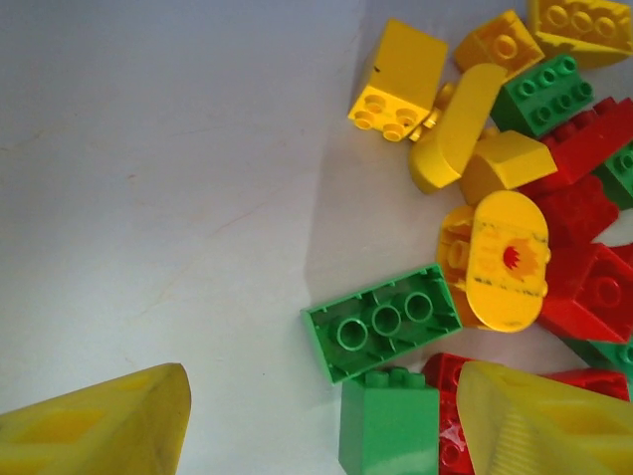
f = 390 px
Query: Give the 3D distance separating the upturned green brick @ (x=384, y=321) and the spot at pixel (x=392, y=271). In centimetres, please. A rough figure will do.
Result: 3 cm.
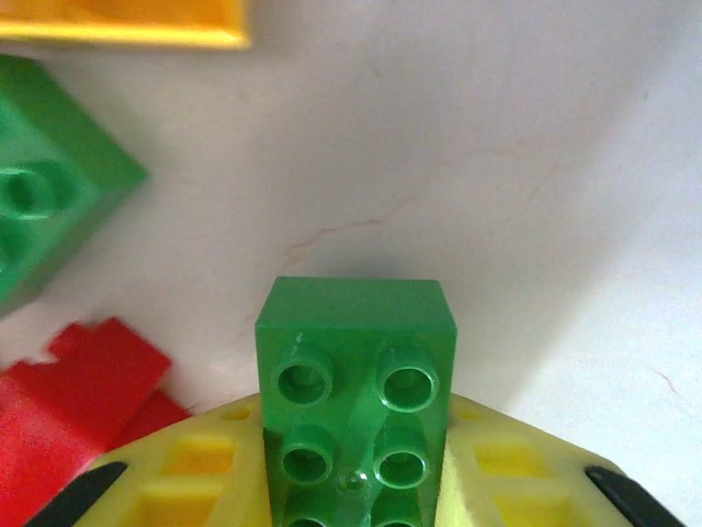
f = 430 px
Query: Give the 3D distance separating the green lego @ (x=357, y=362) and the spot at pixel (x=586, y=255). In centimetres, please. A rough figure will do.
Result: 6 cm.
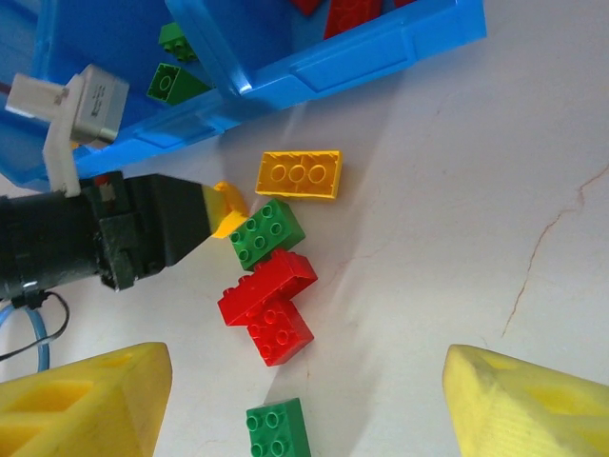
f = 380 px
Query: Give the 3D distance separating the lone green studded plastic brick @ (x=276, y=419) and the translucent blue plastic tray @ (x=381, y=48). In centimetres, please. A rough figure will do.
Result: 23 cm.
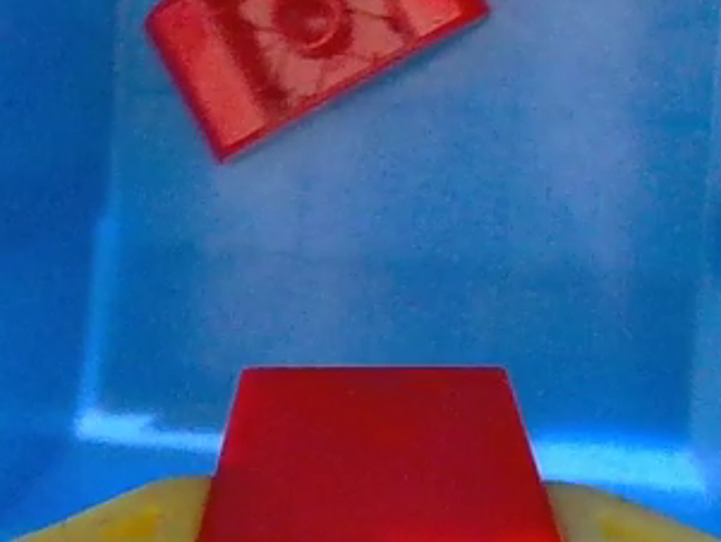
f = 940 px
Query: Give the 3D distance separating the spot at pixel (x=331, y=360) and the spot at pixel (x=547, y=384). In centimetres, please. A rough figure will do.
Result: 5 cm.
